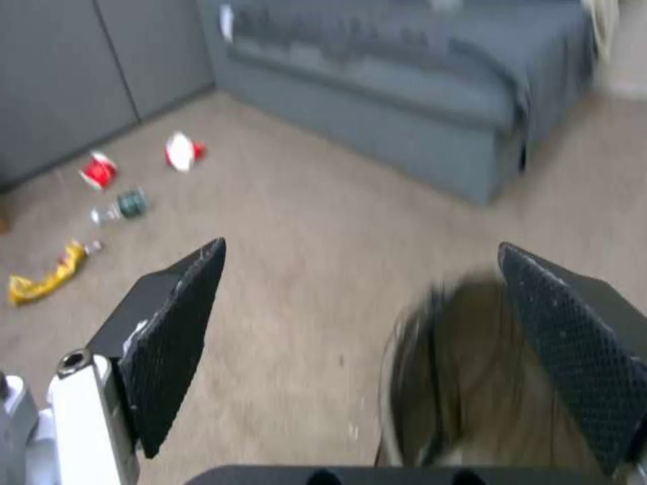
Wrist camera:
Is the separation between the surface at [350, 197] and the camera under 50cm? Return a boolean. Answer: False
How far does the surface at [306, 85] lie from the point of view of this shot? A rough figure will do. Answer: Approx. 112cm
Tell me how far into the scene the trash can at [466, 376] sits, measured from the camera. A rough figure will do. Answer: Approx. 43cm
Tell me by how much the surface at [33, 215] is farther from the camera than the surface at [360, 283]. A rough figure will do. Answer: Approx. 39cm
